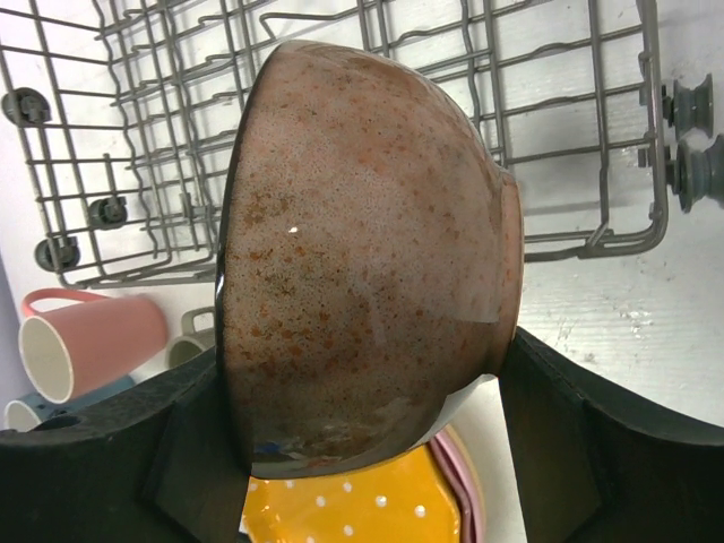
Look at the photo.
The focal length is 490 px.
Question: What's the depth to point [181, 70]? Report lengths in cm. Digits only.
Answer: 41.8

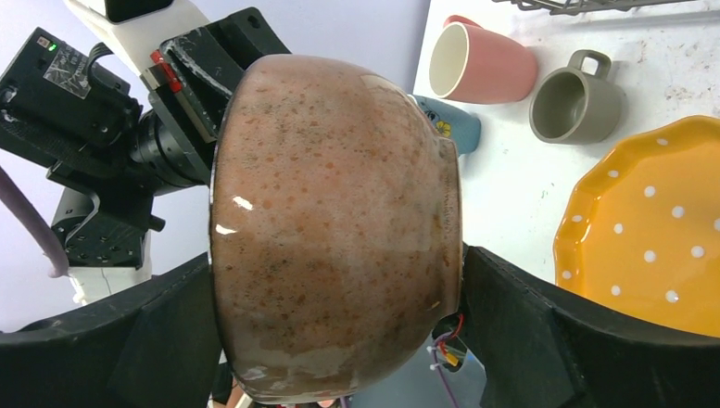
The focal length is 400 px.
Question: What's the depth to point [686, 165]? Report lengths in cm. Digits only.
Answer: 26.2

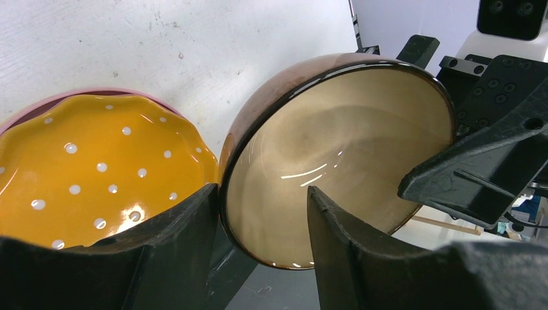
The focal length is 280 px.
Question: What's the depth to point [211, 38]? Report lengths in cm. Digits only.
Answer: 35.3

